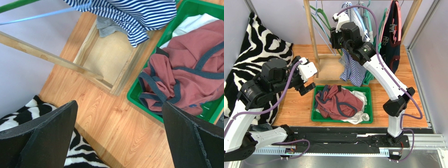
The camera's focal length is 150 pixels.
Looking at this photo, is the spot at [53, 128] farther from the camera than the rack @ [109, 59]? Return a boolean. False
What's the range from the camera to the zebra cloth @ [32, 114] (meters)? 0.598 m.
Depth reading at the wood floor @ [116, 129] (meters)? 0.556 m.
